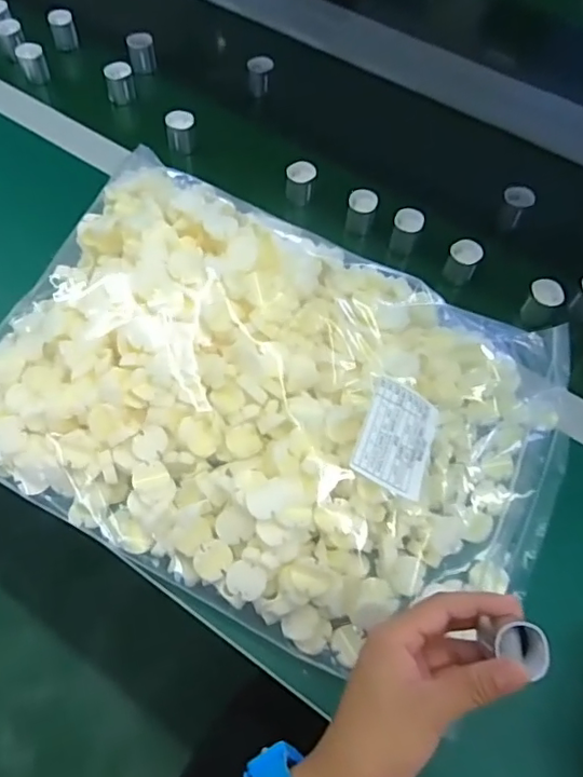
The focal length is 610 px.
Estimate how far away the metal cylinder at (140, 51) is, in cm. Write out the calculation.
Opposite edges: (138, 32), (143, 75)
True span ≈ 5.4 cm
Span in the image = √((143 - 138)² + (75 - 32)²) = 43 px
Distance = focal length × true span / span in the image = 610 × 5.4 / 43 = 76.6 cm
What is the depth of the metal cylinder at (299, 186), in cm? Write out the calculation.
Opposite edges: (301, 160), (301, 206)
True span ≈ 5.0 cm
Span in the image = 206 - 160 = 46 px
Distance = focal length × true span / span in the image = 610 × 5.0 / 46 = 66.3 cm
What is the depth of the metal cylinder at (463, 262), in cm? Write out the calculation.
Opposite edges: (474, 240), (449, 282)
True span ≈ 4.8 cm
Span in the image = √((474 - 449)² + (282 - 240)²) = 49 px
Distance = focal length × true span / span in the image = 610 × 4.8 / 49 = 59.8 cm
